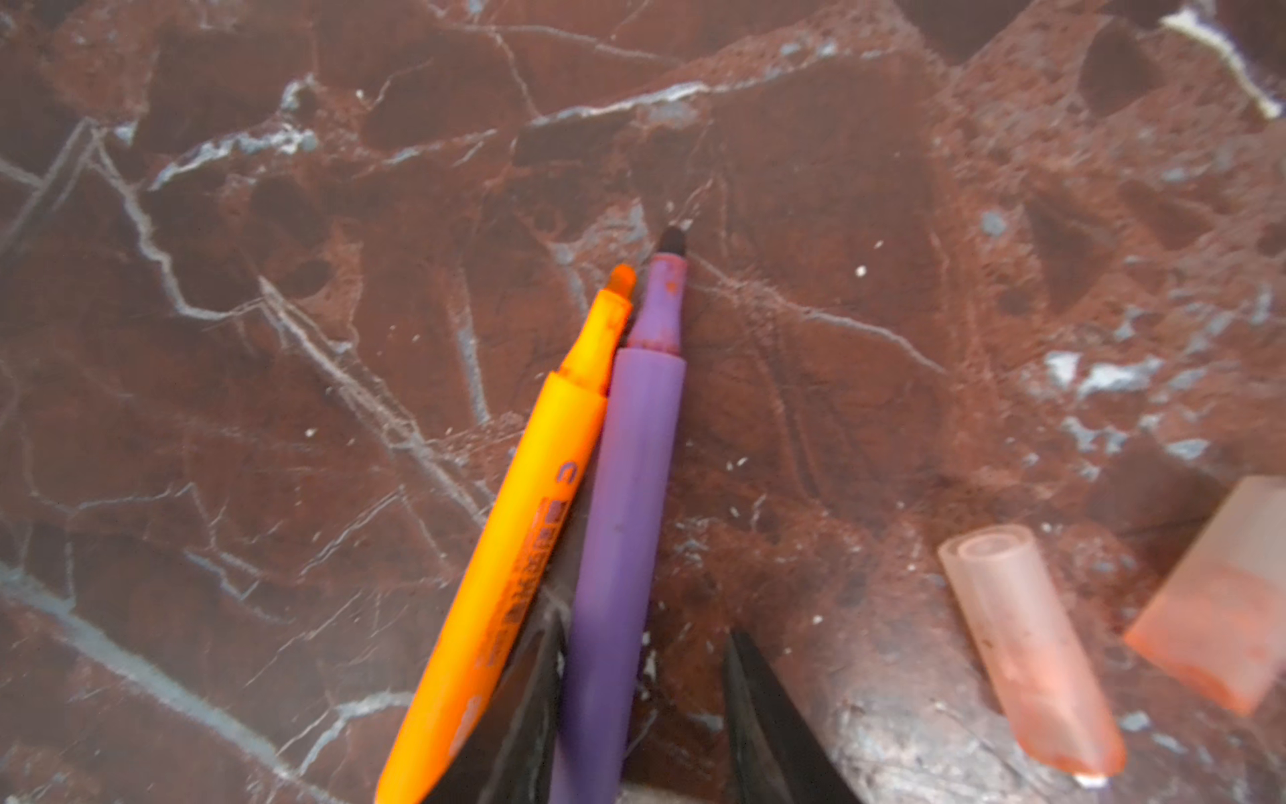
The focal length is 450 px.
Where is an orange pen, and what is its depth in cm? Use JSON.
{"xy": [560, 437], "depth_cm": 9.4}
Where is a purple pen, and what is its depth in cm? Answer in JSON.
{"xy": [618, 559], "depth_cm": 8.8}
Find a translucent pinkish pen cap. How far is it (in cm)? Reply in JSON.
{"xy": [1047, 688], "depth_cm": 7.8}
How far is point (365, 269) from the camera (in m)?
0.118
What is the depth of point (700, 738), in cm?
9.8
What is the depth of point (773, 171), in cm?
10.2
